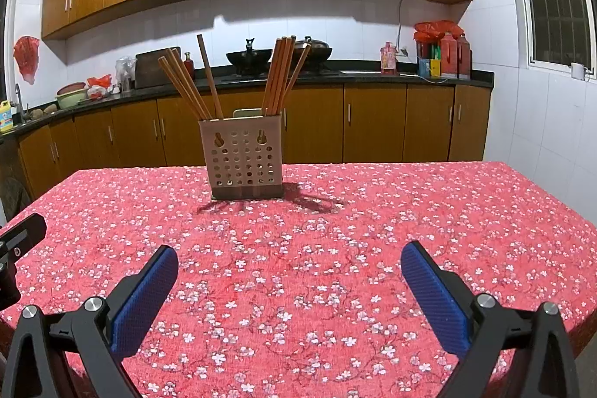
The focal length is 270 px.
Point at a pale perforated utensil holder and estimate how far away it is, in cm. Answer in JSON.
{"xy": [241, 147], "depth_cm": 42.6}
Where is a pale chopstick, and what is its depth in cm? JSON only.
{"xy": [291, 81], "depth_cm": 38.4}
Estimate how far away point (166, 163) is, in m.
1.624
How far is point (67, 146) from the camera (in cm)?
140.8
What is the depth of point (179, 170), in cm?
59.1
